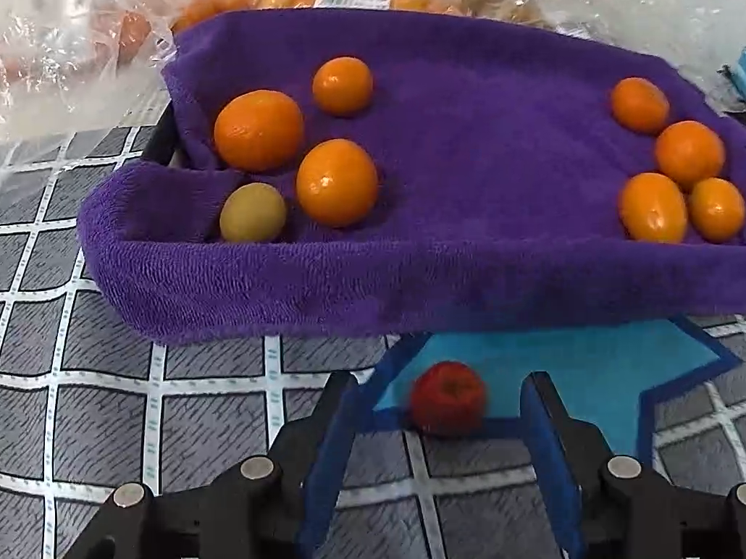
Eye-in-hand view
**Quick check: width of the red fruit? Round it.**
about 0.02 metres

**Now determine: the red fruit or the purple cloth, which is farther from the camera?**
the purple cloth

